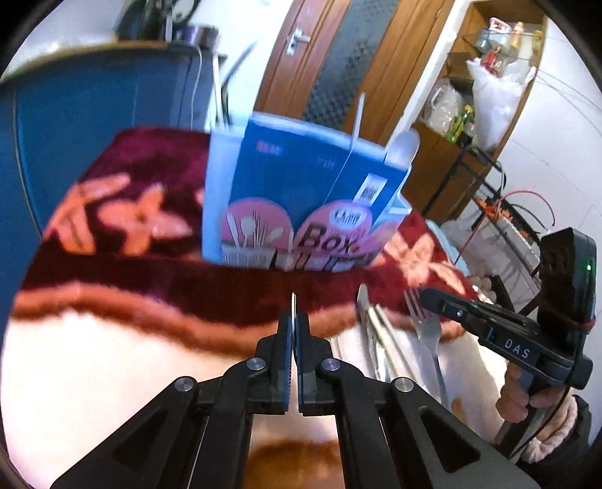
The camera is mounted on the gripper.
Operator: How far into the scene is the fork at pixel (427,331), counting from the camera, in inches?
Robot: 7.3in
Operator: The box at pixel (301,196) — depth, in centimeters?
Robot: 14.9cm
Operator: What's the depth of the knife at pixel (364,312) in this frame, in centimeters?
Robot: 19.0cm
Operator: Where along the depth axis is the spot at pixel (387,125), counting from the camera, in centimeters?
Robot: 120.5cm
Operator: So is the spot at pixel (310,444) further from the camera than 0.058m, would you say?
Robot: yes
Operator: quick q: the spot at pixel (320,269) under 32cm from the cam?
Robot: yes
